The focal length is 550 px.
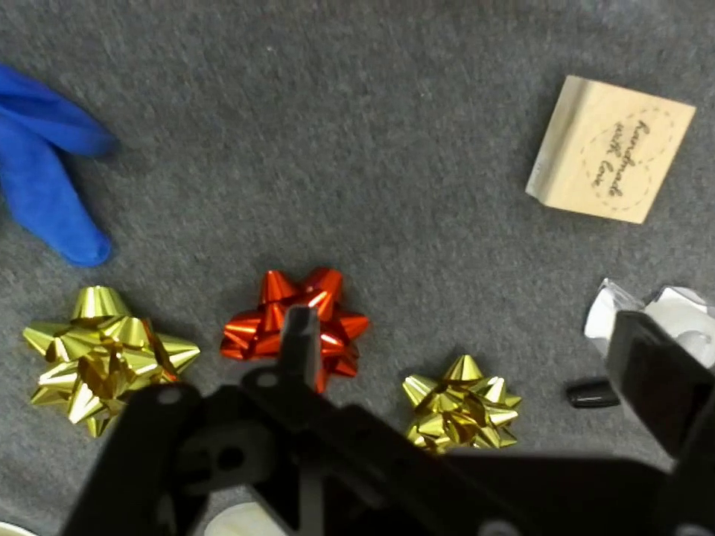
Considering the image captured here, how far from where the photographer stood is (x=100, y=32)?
0.647ft

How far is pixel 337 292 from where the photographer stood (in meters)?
0.246

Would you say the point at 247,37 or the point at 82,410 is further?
the point at 82,410

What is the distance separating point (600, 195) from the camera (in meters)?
0.228

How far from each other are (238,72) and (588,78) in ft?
0.474

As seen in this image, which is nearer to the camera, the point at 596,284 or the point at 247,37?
the point at 247,37

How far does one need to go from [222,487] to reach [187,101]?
150mm

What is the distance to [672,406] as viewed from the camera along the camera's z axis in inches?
5.05

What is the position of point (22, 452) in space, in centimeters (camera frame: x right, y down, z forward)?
(-16.2, 9.0, 26.8)

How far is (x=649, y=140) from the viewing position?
220mm

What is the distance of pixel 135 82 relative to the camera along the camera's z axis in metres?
0.206

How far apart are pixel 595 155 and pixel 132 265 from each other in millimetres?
198

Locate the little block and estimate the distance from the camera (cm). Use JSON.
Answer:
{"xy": [621, 152], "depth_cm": 22.1}

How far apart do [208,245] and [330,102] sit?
80 millimetres

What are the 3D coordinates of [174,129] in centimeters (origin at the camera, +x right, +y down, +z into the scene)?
(-7.1, -5.4, 21.4)

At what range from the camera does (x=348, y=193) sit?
23.6cm

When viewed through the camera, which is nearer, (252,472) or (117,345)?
(252,472)

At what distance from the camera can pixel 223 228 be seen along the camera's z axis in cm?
23.5
